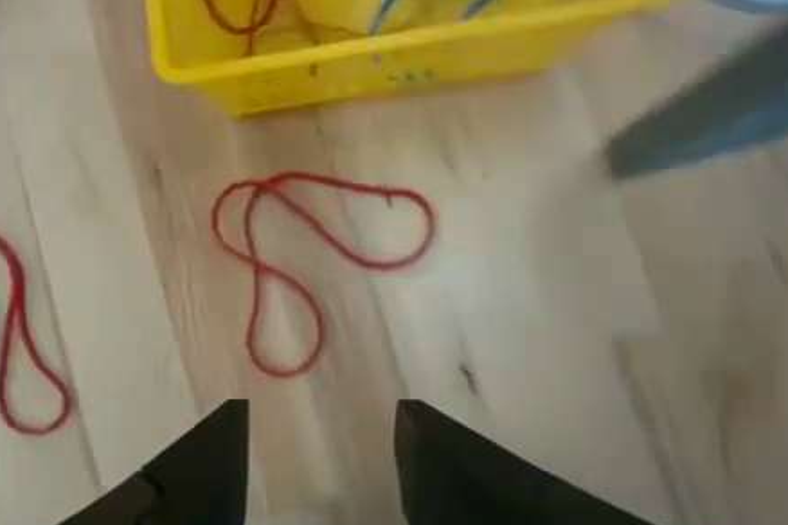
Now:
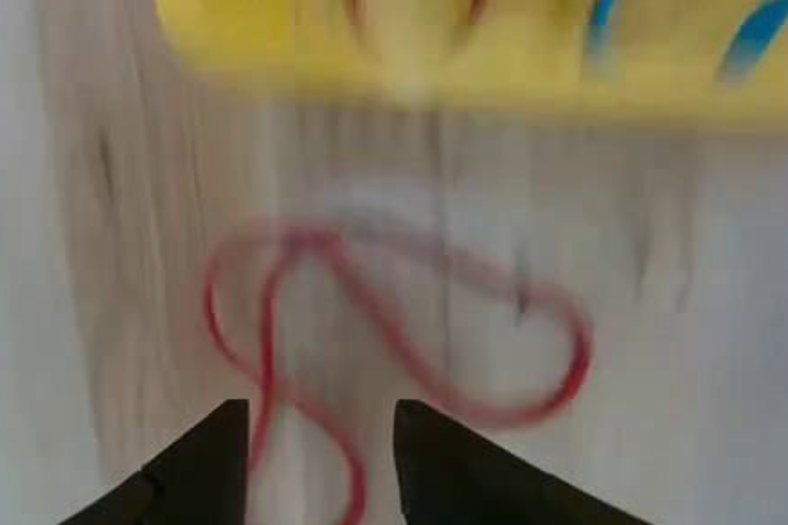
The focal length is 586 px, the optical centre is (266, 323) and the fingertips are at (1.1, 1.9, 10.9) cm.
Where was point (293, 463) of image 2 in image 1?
[279, 311]
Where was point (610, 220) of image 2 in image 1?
[426, 147]
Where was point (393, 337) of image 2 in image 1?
[321, 230]
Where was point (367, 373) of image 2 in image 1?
[311, 251]
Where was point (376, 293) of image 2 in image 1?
[307, 209]
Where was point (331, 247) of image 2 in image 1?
[276, 188]
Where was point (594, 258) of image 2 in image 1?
[423, 168]
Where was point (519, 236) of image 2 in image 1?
[377, 166]
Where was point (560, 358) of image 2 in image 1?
[420, 225]
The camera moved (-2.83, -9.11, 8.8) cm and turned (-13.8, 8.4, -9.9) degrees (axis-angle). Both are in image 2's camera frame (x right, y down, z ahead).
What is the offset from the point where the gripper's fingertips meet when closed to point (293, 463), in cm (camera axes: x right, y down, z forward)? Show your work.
Same point in image 1: (279, 311)
Lens distortion: small
With the camera's turn undone = (279, 311) rotated by (13.8, -8.4, 9.9) degrees = (206, 161)
Shift in y = 161 − 463 = -302 px
Pixels from centre = 161 − 323 = -162 px
Depth = (focal length × move down − pixels from centre × move ahead) ÷ shift = (586 × (-9.11) − (-162) × 8.8) ÷ (-302) = (-5338.46 − (-1425.6)) ÷ (-302) = -3912.86 ÷ (-302) = 13.0 cm
Right of the camera = (x − centre x) × depth ÷ focal length = (293 − 266) × 13.0 ÷ 586 = 0.6 cm
Down from the camera = (y − centre y) × depth ÷ focal length = (463 − 323) × 13.0 ÷ 586 = 3.1 cm
From the fingertips = (right, down, depth) − fingertips = (0.6, 3.1, 13.0) − (1.1, 1.9, 10.9) = (-0.5, 1.2, 2.1) cm
If I closed now, would that point be between the fingertips? no
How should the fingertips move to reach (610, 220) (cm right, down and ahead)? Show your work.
Same point in image 1: (426, 147)
Lens distortion: small
With the camera's turn undone = (426, 147) rotated by (13.8, -8.4, 9.9) degrees = (390, 14)
Shift in x = 390 − 610 = -220 px
Pixels from centre = 390 − 266 = 124 px
Depth = (focal length × move right − pixels from centre × move ahead) ÷ shift = (586 × (-2.83) − 124 × 8.8) ÷ (-220) = (-1658.38 − 1091.2) ÷ (-220) = -2749.58 ÷ (-220) = 12.5 cm
Right of the camera = (x − centre x) × depth ÷ focal length = (610 − 266) × 12.5 ÷ 586 = 7.3 cm
Down from the camera = (y − centre y) × depth ÷ focal length = (220 − 323) × 12.5 ÷ 586 = -2.2 cm
From the fingertips = (right, down, depth) − fingertips = (7.3, -2.2, 12.5) − (1.1, 1.9, 10.9) = (6.2, -4.1, 1.6) cm
If I closed now, would that point be between the fingertips? no
